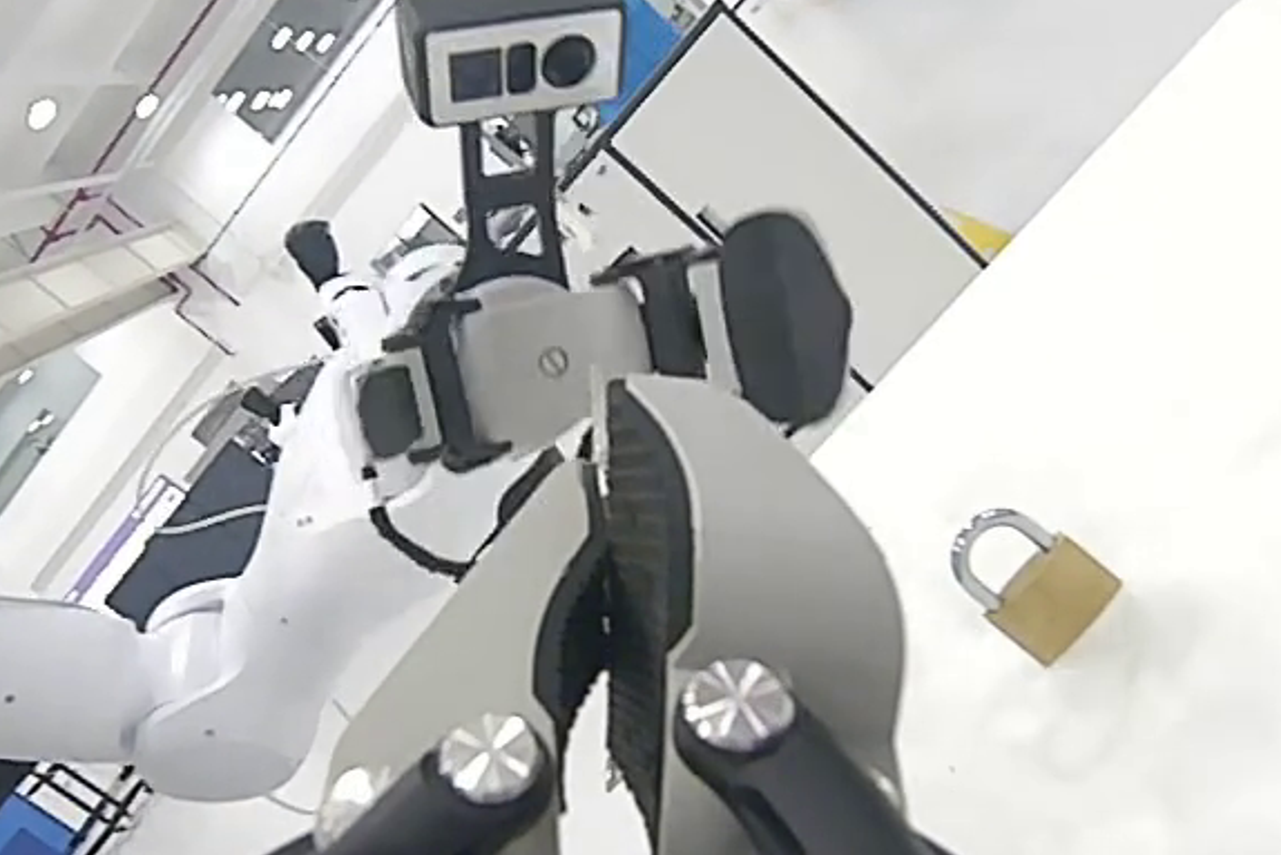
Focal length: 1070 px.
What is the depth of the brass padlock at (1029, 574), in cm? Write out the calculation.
Real size: about 4.2 cm
Edge pixels: (990, 621), (1062, 536)
Size in the image = sqrt((1062 - 990)^2 + (621 - 536)^2) = 111 px
Distance = focal length * real size / size in the image = 1070 * 4.2 / 111 = 40.5 cm
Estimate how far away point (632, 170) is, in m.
2.220
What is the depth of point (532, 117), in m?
0.340
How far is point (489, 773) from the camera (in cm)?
8.1
